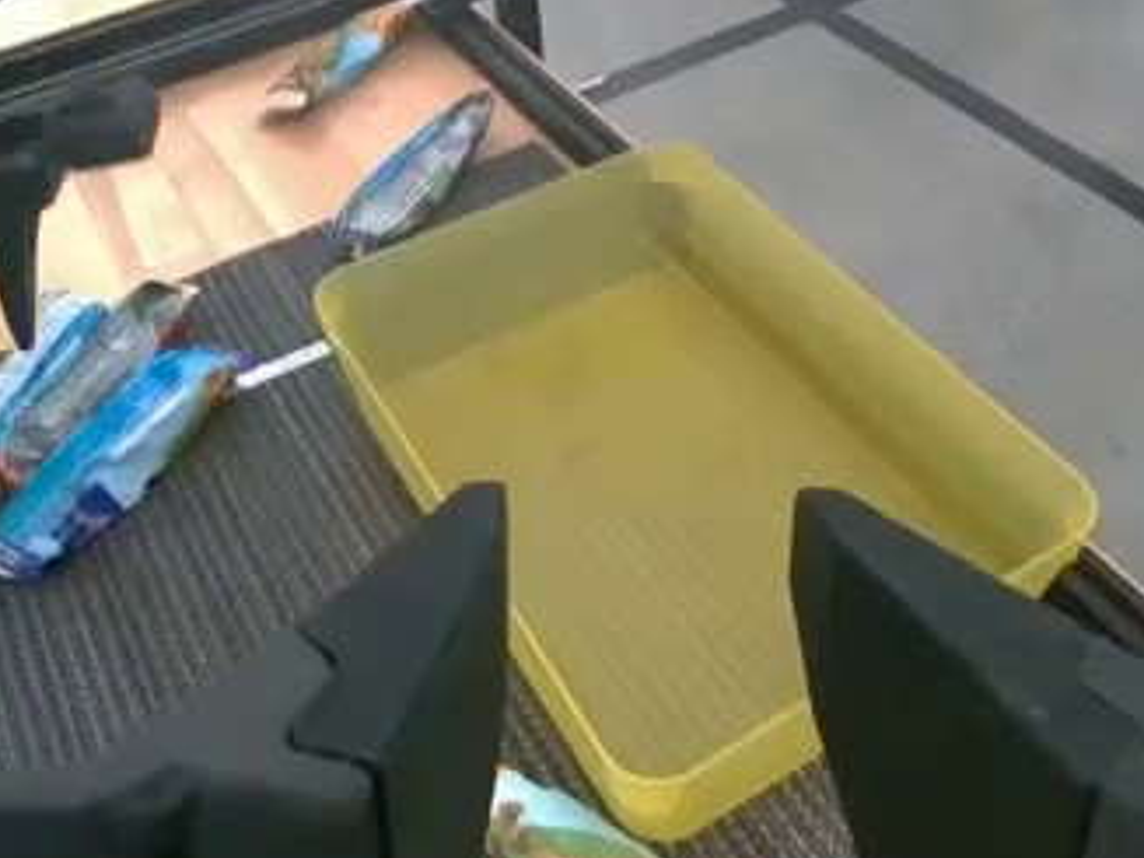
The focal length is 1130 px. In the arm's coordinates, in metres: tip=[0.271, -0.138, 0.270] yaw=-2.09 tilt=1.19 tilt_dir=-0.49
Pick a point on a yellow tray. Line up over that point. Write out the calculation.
Yellow tray: at (830, 450)
Going straight down, the gripper lands: below the picture
Error right in the picture ≈ 0.087 m
Error up in the picture ≈ 0.247 m
Picture right, in the arm's axes = (cos(yaw), sin(yaw)) = (cos(-2.09), sin(-2.09)) = (-0.496, -0.868)
Picture up, in the arm's axes = (-sin(yaw), cos(yaw)) = (0.868, -0.496)
Move = error right × picture right + error up × picture up = 0.087 × (-0.496, -0.868) + 0.247 × (0.868, -0.496) = (0.171, -0.198) m
Target = tip + move = (0.271, -0.138) + (0.171, -0.198) = (0.442, -0.336) m
Distance to move = √(0.171² + (-0.198)²) = 0.262 m
Already lined up (within 0.02 m)? 0.262 ≥ 0.02, so no
